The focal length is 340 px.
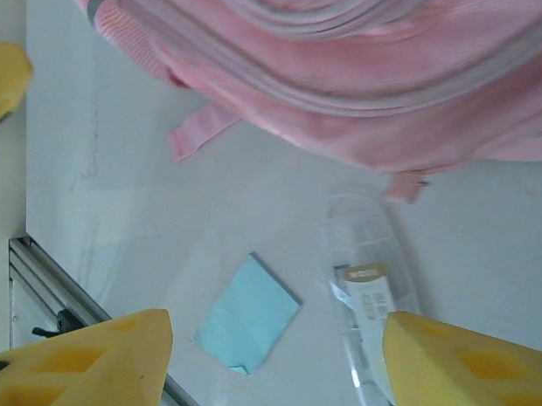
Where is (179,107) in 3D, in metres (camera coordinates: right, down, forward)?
(-0.074, -0.077, 0.278)

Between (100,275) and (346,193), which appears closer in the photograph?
(346,193)

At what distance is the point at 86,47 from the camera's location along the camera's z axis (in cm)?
36.3

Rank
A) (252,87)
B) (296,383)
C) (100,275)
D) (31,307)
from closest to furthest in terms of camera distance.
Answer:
(252,87), (296,383), (100,275), (31,307)

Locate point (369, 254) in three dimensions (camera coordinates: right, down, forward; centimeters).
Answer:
(5.4, 2.9, 19.0)

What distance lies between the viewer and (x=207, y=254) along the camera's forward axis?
27.4cm

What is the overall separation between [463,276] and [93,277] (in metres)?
0.389

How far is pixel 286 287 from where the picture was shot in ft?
0.746

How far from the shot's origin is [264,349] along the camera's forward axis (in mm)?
243

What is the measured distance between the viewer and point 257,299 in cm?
24.0

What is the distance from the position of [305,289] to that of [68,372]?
0.169 metres

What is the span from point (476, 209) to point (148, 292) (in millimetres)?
291

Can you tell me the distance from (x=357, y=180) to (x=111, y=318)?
0.337m

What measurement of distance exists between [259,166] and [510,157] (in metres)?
0.141

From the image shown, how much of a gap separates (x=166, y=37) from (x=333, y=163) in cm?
10.9

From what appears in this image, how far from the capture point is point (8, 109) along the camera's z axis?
7.30 inches

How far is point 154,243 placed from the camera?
0.319m

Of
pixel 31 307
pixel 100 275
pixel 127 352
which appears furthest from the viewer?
pixel 31 307

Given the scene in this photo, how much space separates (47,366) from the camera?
6.6 cm

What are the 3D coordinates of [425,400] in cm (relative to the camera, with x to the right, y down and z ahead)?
(3.2, 4.1, 7.0)

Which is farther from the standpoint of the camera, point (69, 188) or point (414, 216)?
point (69, 188)

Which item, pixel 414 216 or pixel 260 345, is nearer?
pixel 414 216

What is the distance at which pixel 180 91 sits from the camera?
275mm
